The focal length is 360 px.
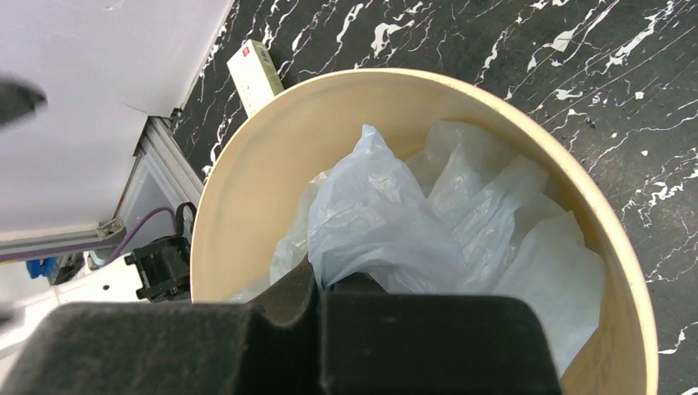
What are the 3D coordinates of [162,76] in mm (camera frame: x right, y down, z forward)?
(-329, -220, 623)

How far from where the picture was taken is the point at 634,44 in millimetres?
298

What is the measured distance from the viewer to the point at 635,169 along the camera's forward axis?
11.87 inches

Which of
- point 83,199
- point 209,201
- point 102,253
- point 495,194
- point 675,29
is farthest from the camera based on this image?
point 102,253

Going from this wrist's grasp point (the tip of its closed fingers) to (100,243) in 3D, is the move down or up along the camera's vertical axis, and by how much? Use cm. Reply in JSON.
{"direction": "down", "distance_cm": 7.0}

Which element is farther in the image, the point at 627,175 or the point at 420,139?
the point at 627,175

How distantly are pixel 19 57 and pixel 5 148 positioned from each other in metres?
0.16

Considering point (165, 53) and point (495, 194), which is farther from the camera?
point (165, 53)

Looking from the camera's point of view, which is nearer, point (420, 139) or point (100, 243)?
point (420, 139)

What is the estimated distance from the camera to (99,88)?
1.867 feet

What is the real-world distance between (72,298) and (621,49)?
24.23 inches

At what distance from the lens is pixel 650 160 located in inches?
11.66

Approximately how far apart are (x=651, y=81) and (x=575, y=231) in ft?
0.75

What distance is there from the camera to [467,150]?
0.19 meters

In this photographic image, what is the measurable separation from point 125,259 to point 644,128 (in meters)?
0.56

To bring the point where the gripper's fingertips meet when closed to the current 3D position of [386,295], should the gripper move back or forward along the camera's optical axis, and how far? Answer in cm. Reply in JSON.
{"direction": "back", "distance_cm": 11.6}

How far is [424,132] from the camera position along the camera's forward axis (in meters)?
0.23

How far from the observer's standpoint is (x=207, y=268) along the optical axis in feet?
0.78

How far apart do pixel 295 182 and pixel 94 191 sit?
651 millimetres

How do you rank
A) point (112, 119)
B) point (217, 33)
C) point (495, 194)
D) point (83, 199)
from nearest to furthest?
point (495, 194) < point (217, 33) < point (112, 119) < point (83, 199)

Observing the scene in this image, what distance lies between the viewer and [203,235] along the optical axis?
0.23 meters

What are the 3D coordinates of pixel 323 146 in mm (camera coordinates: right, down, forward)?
(-17, -36, 238)

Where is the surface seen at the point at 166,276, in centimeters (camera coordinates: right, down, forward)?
(-23.2, 9.6, 45.0)

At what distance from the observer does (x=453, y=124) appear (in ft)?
0.66

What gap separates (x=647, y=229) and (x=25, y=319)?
2.046ft

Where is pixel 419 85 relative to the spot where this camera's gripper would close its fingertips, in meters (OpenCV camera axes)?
(0.040, -0.070, 0.013)

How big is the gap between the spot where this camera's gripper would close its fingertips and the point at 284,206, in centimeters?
12.0
